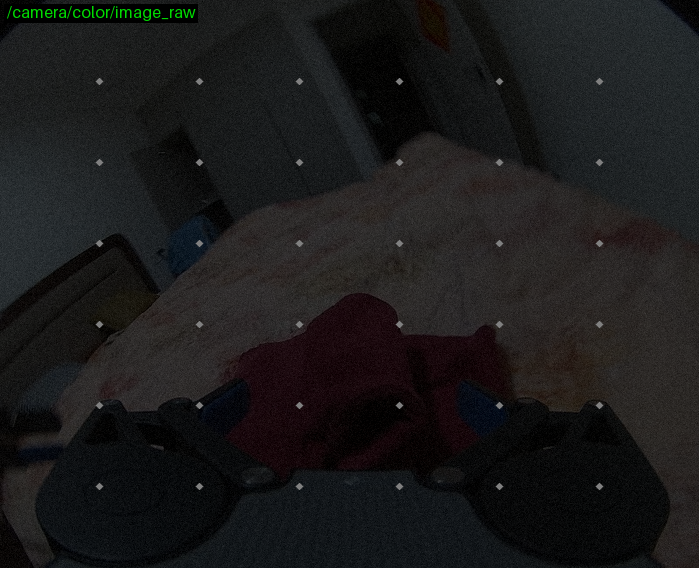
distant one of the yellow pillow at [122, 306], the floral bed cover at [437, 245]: The yellow pillow.
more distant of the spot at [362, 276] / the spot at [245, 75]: The spot at [245, 75].
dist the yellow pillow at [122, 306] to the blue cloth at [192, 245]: 1.1 m.
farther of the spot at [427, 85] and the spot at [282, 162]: The spot at [427, 85].
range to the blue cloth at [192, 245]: 2.6 m.
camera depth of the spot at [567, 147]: 1.6 m.
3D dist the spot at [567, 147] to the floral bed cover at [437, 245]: 1.9 m.
